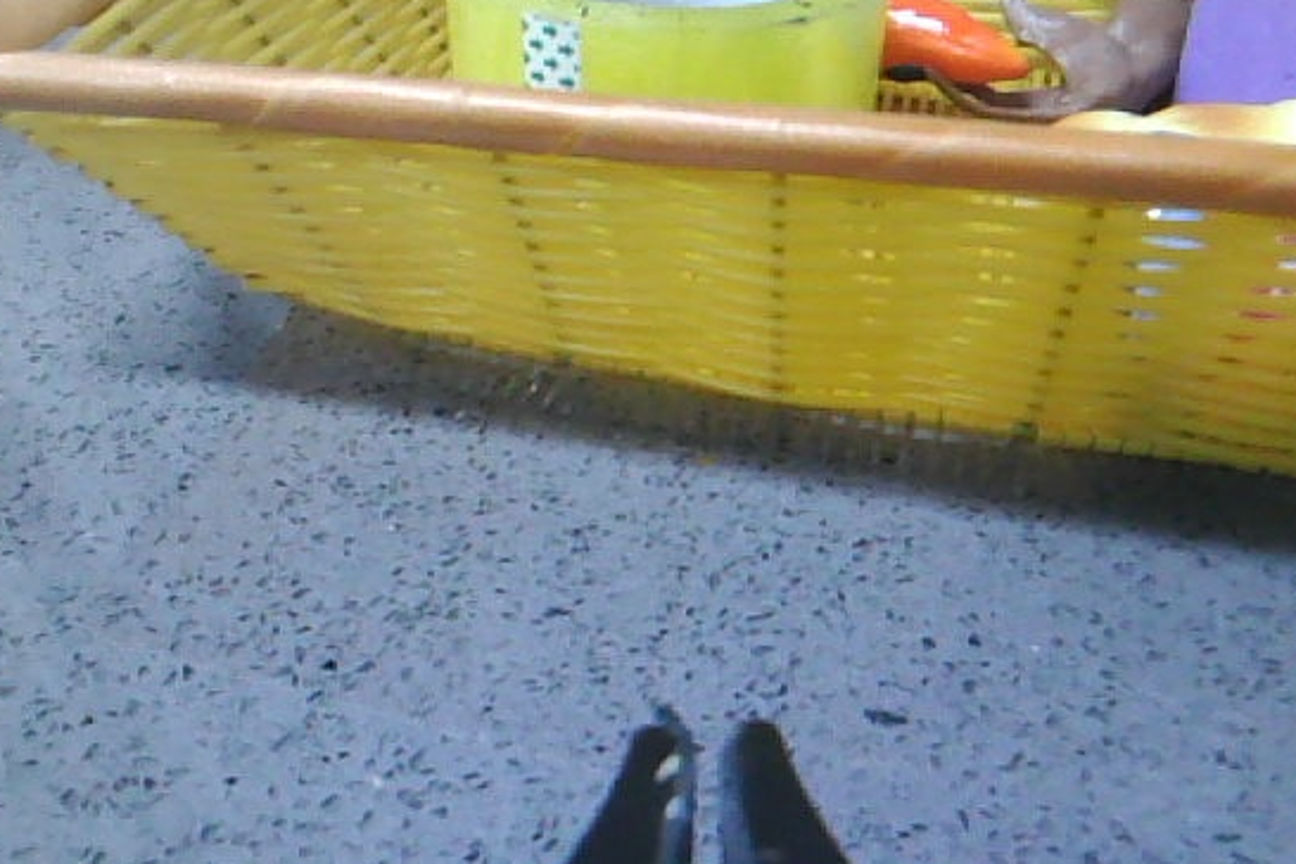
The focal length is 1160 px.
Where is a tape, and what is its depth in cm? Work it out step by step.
Location: (668, 22)
Endpoints: (449, 6), (881, 28)
Apparent span = √((881 − 449)² + (28 − 6)²) = 433 px
True span ≈ 10.2 cm
Depth = focal length × true span ÷ apparent span = 1160 × 10.2 ÷ 433 = 27.3 cm
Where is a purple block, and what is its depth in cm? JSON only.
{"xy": [1294, 22], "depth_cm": 28.5}
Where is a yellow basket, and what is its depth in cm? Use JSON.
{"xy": [1195, 300], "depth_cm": 17.4}
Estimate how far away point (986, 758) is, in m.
0.170
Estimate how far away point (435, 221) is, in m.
0.201
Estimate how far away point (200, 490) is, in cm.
21.7
